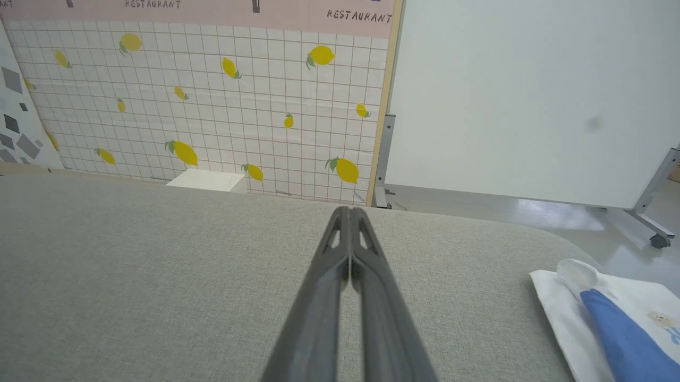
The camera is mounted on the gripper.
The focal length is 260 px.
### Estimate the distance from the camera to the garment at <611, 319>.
0.207m

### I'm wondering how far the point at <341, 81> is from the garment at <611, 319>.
0.737m

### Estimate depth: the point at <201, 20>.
0.723m

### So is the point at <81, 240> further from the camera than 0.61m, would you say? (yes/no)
no

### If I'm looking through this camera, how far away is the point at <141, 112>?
0.876m

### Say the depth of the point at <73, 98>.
0.874m

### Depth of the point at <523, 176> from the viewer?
1.009m

